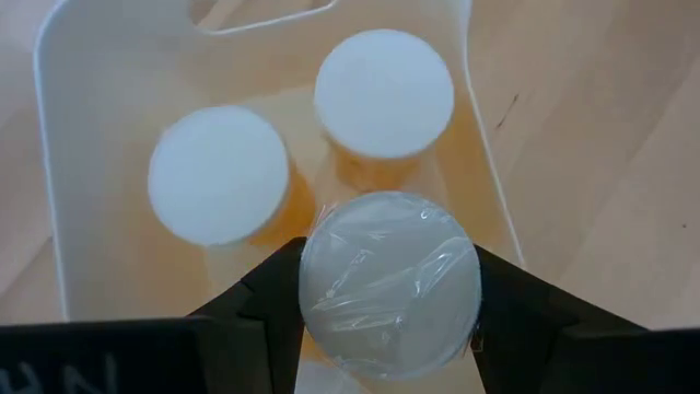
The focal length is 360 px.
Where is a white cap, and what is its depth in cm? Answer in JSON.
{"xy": [220, 162], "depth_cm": 10.8}
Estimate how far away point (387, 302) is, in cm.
8.4
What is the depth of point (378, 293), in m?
0.085
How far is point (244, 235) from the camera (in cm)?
10.4
